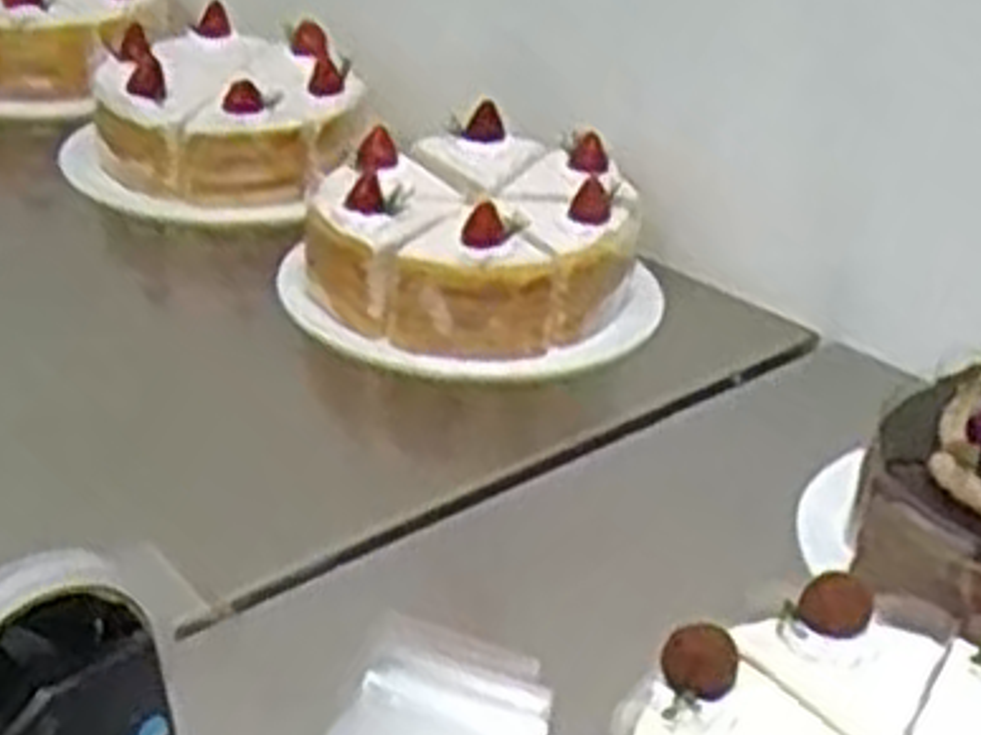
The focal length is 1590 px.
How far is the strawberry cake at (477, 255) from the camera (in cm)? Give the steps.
Edge pixels: (275, 285), (661, 285)
Actual size ≈ 21.1 cm
Apparent size = 661 − 275 = 386 px
Distance from the camera = focal length × actual size / apparent size = 1590 × 21.1 / 386 = 86.9 cm
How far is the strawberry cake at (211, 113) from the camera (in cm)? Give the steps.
Edge pixels: (61, 146), (352, 144)
Actual size ≈ 18.7 cm
Apparent size = √((352 − 61)² + (146 − 144)²) = 291 px
Distance from the camera = focal length × actual size / apparent size = 1590 × 18.7 / 291 = 102.2 cm
